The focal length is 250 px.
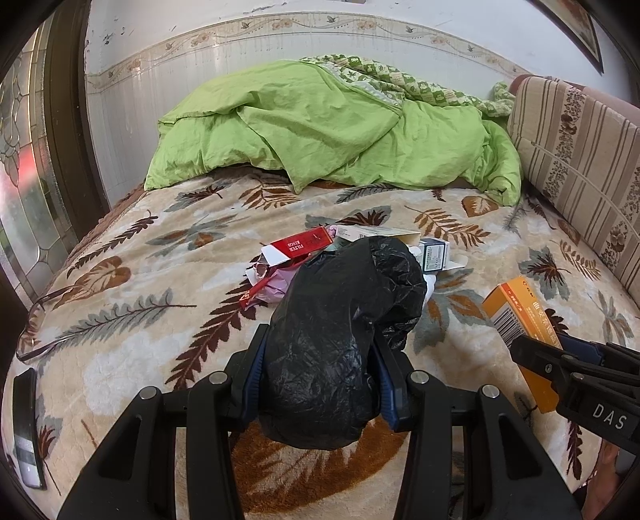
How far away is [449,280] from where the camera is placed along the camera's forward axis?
0.281 m

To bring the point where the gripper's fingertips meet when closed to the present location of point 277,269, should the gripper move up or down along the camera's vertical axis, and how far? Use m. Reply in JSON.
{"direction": "up", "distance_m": 0.032}

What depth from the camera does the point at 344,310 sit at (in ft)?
0.292

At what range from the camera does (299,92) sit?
44.3 centimetres

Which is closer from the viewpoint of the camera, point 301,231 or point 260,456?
point 260,456

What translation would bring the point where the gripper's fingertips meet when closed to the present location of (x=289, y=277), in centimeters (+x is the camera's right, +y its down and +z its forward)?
(-2.8, -2.5, 9.7)

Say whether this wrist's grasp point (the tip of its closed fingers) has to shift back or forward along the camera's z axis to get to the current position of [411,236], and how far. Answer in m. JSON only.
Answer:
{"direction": "forward", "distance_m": 0.095}

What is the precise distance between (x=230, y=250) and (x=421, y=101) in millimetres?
711

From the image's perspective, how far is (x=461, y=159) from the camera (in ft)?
1.677

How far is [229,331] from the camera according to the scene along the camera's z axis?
0.716 ft

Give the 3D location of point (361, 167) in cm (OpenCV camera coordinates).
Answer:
(9.9, -23.2, 53.6)

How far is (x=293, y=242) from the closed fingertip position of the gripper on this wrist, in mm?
130

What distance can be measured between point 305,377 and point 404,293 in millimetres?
61

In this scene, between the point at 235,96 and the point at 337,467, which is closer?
the point at 337,467

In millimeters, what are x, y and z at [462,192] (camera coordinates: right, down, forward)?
(373, -194, 544)

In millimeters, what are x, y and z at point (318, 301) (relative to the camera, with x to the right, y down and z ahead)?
(0, 13, 93)

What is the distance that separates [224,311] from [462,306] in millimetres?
262

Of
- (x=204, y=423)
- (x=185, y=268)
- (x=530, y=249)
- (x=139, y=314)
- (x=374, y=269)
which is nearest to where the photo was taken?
(x=204, y=423)

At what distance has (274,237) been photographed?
1.144 feet

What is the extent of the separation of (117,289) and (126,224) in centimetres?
25.1

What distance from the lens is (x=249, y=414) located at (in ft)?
0.219

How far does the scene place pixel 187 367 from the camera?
0.595 ft

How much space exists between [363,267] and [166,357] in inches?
7.82

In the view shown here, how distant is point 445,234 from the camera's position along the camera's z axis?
370 mm

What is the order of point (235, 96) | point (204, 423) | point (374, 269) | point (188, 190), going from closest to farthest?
point (204, 423), point (374, 269), point (235, 96), point (188, 190)

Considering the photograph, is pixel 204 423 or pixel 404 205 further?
pixel 404 205

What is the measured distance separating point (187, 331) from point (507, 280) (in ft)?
1.319
